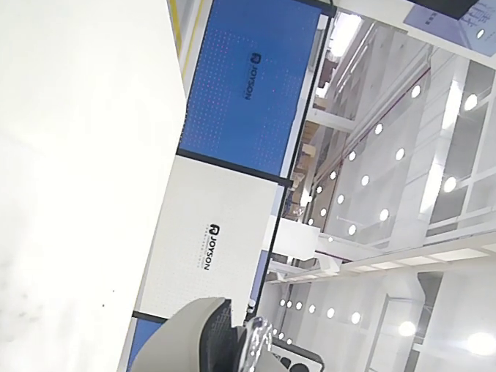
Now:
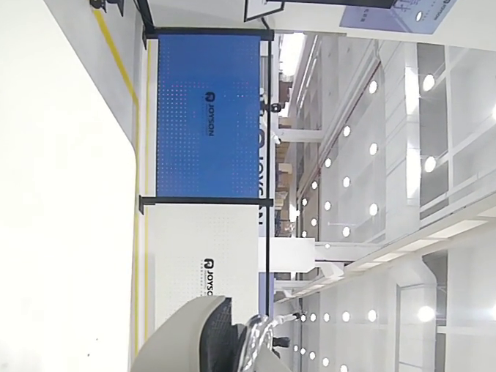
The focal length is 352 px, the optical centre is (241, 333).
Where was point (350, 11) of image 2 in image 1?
[417, 10]
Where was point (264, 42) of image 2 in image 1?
[324, 16]
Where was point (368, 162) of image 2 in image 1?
[391, 166]
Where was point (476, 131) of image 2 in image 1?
out of view
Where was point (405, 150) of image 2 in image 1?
[430, 164]
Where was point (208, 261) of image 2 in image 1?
[214, 227]
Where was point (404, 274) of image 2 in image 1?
[397, 285]
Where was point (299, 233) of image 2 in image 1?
[306, 220]
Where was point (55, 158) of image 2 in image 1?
[124, 102]
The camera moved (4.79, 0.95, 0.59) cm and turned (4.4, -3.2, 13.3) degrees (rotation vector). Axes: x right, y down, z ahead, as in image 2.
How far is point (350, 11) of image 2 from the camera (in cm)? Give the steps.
Same point in image 1: (417, 10)
Lens distortion: too large to triangulate
Depth by eye ≈ 262.7 cm
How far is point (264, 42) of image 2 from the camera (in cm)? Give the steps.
Same point in image 1: (324, 16)
Lens distortion: too large to triangulate
Depth by eye ≈ 288.6 cm
